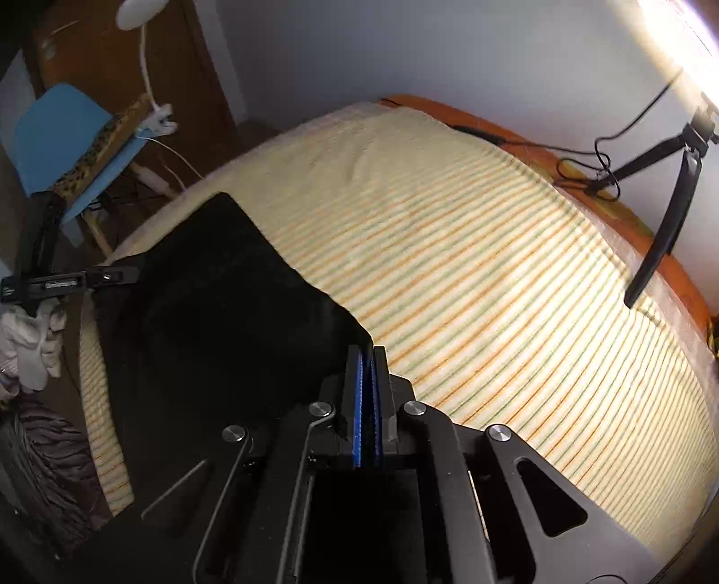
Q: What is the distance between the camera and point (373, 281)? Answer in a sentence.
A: Point (373, 281) lies at roughly 0.194 m from the camera.
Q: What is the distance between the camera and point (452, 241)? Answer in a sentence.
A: Point (452, 241) lies at roughly 0.205 m from the camera.
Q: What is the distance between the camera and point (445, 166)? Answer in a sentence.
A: Point (445, 166) lies at roughly 0.260 m from the camera.
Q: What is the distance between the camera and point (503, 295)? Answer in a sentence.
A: Point (503, 295) lies at roughly 0.175 m from the camera.
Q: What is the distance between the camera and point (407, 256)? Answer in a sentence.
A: Point (407, 256) lies at roughly 0.202 m from the camera.
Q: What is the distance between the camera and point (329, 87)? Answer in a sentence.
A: Point (329, 87) lies at roughly 0.603 m from the camera.
